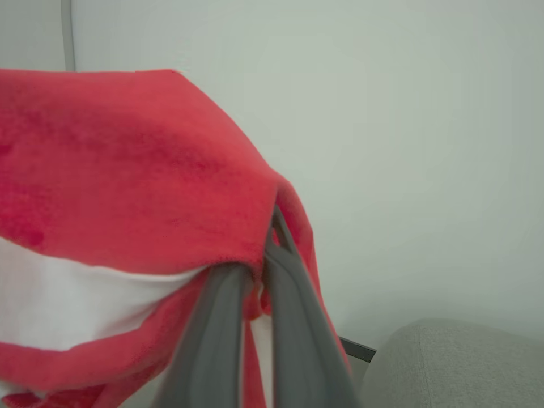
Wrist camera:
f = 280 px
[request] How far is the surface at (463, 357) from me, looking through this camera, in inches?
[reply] About 16 in
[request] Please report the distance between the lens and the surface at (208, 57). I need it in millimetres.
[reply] About 693 mm
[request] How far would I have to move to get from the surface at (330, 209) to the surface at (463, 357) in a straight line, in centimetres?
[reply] About 39 cm
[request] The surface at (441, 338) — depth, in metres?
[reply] About 0.45 m
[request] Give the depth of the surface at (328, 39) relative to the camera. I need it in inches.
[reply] About 24 in
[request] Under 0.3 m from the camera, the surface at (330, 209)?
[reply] No
